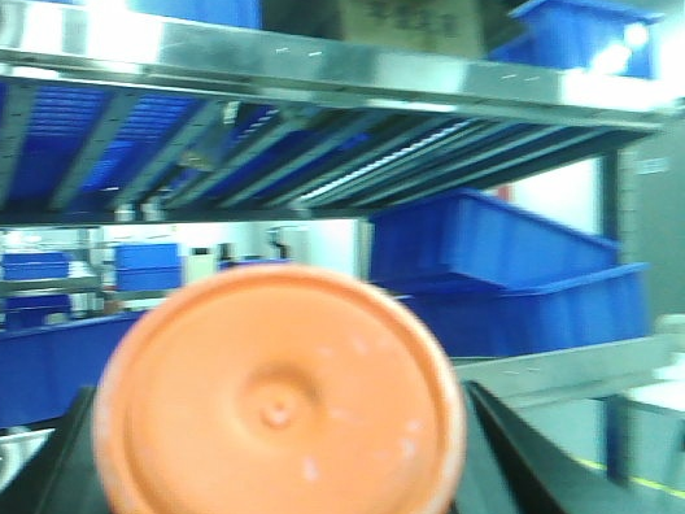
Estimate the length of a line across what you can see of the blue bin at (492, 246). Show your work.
Physical span ≈ 18.9 cm
Opposite edges: (491, 196), (494, 287)
Apparent span = √((494 − 491)² + (287 − 196)²) = 91 px
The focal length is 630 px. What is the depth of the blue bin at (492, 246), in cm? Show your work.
Distance from the camera = focal length × physical span ÷ apparent span = 630 × 18.9 ÷ 91 = 130.8 cm
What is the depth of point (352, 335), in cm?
9.0
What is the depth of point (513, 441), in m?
0.092
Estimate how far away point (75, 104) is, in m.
0.915
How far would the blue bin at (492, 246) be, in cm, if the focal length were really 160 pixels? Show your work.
Distance from the camera = focal length × physical span ÷ apparent span = 160 × 18.9 ÷ 91 = 33.2 cm
